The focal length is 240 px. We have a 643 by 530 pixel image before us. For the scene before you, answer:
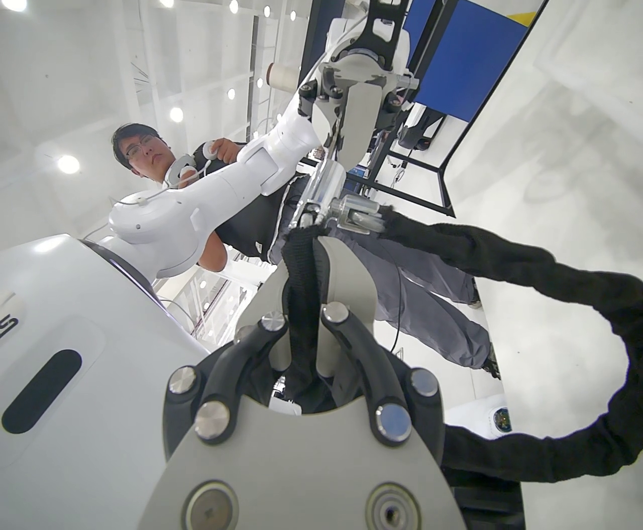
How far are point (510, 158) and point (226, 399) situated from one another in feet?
1.626

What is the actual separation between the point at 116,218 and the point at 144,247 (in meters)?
0.059

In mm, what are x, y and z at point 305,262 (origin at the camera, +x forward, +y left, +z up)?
(100, 6, -2)

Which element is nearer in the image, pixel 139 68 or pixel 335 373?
pixel 335 373

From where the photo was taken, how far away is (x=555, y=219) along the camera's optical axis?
259mm

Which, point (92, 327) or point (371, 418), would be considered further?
point (92, 327)

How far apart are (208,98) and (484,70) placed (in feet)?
12.158

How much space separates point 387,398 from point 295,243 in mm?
66

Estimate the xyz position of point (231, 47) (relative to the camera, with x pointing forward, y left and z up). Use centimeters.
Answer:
(343.6, 132.9, 319.2)

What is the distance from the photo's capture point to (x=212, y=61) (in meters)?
3.250

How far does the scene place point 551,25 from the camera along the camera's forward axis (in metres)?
0.330

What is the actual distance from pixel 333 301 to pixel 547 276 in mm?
110

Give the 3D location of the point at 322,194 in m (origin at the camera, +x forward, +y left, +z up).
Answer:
(0.126, -0.002, 0.033)

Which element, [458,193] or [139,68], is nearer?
[458,193]

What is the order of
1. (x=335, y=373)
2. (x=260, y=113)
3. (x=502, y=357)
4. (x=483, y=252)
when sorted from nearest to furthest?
1. (x=335, y=373)
2. (x=483, y=252)
3. (x=502, y=357)
4. (x=260, y=113)

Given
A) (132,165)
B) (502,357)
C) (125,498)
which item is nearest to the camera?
(125,498)

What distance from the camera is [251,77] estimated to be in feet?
13.476

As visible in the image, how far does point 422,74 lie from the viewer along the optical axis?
67.3cm

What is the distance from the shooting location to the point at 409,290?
0.880 meters

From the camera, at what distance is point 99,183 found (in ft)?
8.000

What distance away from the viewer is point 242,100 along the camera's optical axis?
413.0 cm

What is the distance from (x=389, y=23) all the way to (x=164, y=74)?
12.179ft

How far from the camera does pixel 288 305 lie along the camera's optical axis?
3.79 inches
